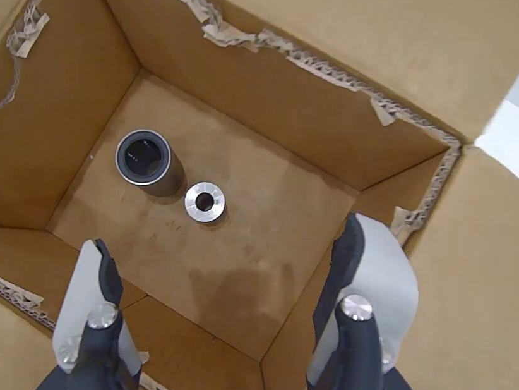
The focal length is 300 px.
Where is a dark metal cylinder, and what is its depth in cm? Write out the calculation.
Position in the image: (146, 161)
Endpoints: (126, 180), (172, 150)
Apparent span = √((172 − 126)² + (180 − 150)²) = 55 px
Physical span ≈ 4.9 cm
Distance = focal length × physical span ÷ apparent span = 300 × 4.9 ÷ 55 = 26.7 cm
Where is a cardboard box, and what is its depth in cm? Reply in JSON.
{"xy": [317, 66], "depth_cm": 18.5}
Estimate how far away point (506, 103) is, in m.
0.34
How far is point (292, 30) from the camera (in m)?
0.18
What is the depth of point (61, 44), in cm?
23.1
